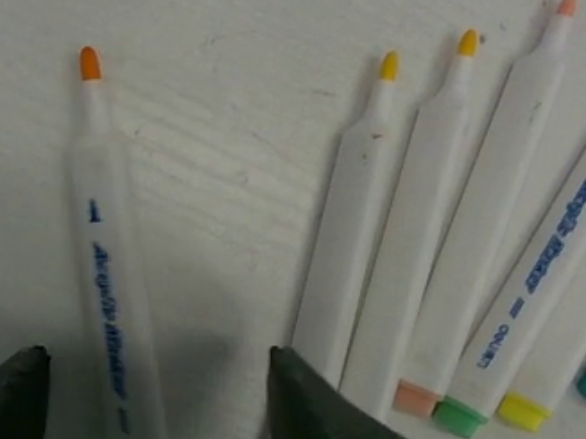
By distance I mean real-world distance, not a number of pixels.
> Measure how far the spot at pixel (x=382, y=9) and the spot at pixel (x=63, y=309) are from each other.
approximately 10.3cm
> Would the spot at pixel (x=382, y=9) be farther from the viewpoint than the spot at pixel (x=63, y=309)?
yes
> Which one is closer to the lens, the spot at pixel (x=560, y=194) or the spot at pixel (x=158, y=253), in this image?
the spot at pixel (x=158, y=253)
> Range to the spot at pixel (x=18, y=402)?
approximately 11.6cm
